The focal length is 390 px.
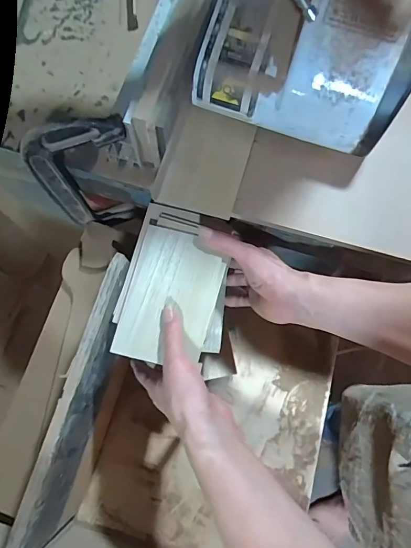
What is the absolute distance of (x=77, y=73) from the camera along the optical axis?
56.5 centimetres

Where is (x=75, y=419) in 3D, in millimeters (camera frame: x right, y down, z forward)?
(-144, 162, 428)

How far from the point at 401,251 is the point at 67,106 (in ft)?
1.603

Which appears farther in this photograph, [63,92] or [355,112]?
[63,92]

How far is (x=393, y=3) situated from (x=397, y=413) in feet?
1.872

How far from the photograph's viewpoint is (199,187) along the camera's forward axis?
53.4 centimetres

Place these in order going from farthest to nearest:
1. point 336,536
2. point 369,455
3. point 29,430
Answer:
point 336,536
point 369,455
point 29,430

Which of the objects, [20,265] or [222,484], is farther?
[20,265]

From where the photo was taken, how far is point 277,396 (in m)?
0.642

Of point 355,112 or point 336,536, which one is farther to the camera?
point 336,536

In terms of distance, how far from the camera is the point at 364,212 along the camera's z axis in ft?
1.586

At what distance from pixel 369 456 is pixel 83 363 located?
56.5 cm

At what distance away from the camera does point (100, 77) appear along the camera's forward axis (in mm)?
568

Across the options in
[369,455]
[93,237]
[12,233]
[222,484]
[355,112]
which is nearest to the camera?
[222,484]

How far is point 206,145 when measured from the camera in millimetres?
517

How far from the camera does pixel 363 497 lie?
0.711 m

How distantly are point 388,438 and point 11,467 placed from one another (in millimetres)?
566

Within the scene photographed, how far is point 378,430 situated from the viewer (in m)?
0.681

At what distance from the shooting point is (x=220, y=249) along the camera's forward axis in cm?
46.4

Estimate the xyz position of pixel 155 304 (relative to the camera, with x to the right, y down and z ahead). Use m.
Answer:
(-0.058, 0.035, 0.453)

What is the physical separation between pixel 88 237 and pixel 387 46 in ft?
1.493

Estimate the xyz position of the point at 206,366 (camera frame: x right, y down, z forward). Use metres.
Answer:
(0.002, 0.132, 0.553)

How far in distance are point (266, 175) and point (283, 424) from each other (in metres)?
0.397
